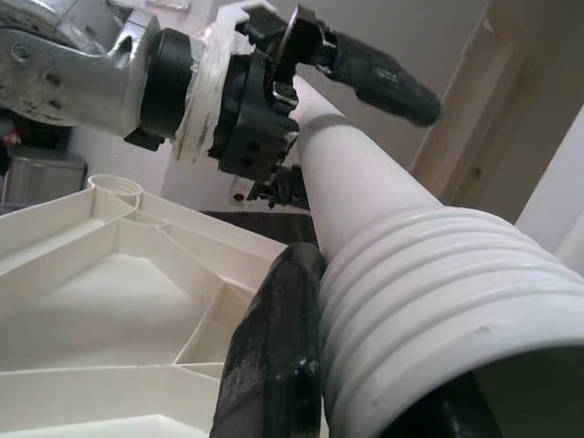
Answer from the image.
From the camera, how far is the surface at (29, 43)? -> 0.136 m
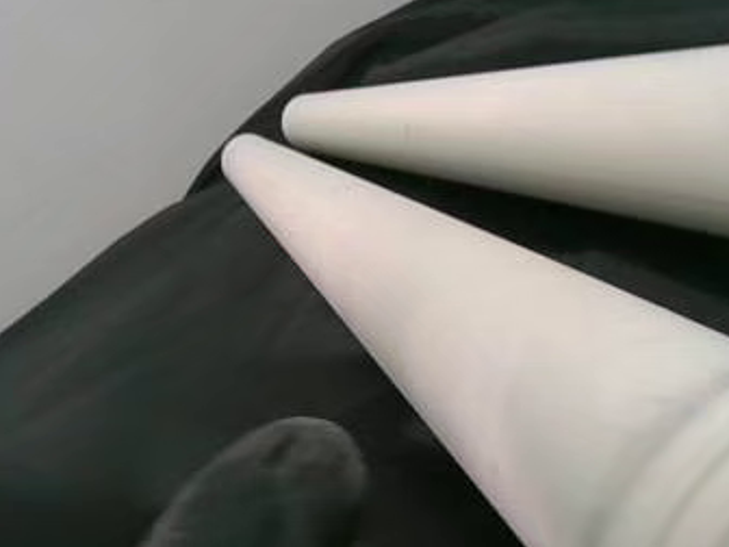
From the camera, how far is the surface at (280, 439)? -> 0.110 m
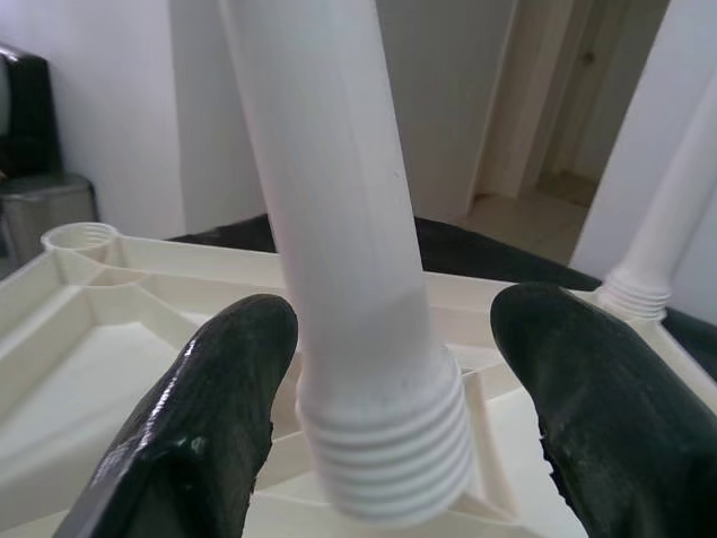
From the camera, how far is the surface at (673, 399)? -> 0.061 m
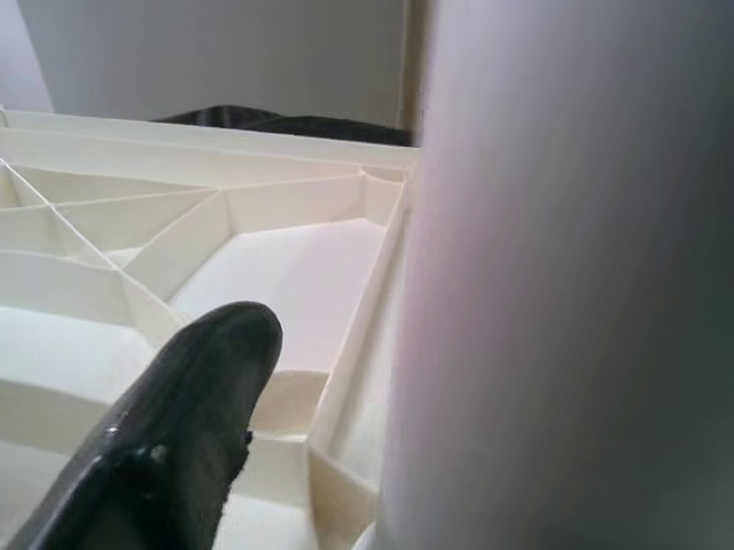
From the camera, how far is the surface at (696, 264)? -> 0.047 m
